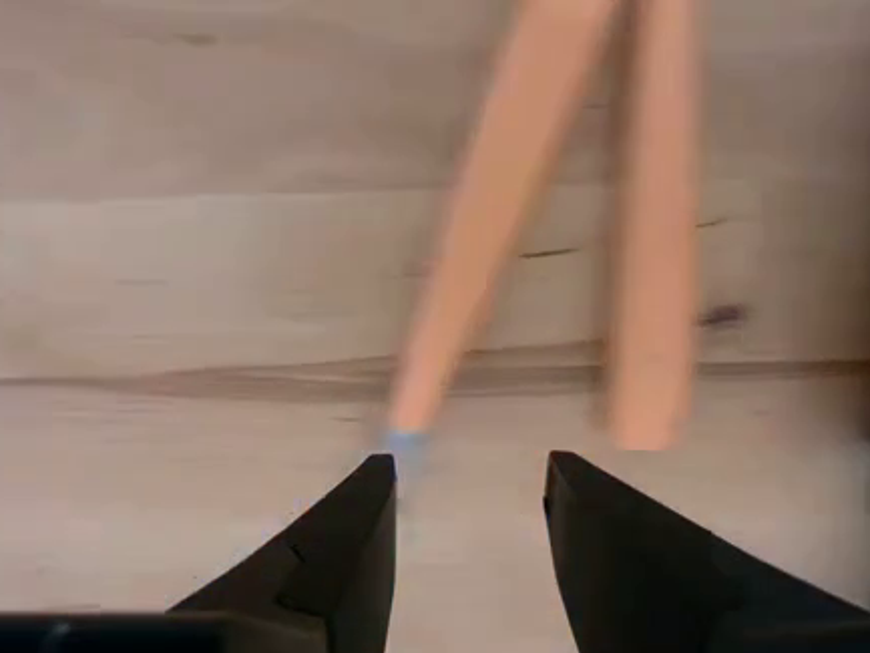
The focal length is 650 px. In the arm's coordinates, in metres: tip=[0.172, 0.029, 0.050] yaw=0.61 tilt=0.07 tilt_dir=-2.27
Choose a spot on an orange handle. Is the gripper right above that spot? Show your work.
Orange handle: at (656, 290)
Where the gripper would land: (475, 346)
Error right in the image ≈ 0.041 m
Error up in the image ≈ 0.019 m
Image right, in the arm's axes = (cos(yaw), sin(yaw)) = (cos(0.61), sin(0.61)) = (0.820, 0.573)
Image up, in the arm's axes = (-sin(yaw), cos(yaw)) = (-0.573, 0.820)
Move = error right × image right + error up × image up = 0.041 × (0.820, 0.573) + 0.019 × (-0.573, 0.820) = (0.023, 0.039) m
Goal = tip + move = (0.172, 0.029) + (0.023, 0.039) = (0.195, 0.068) m
Distance to move = √(0.023² + 0.039²) = 0.045 m
Lined up (within 0.02 m)? 0.045 ≥ 0.02, so no
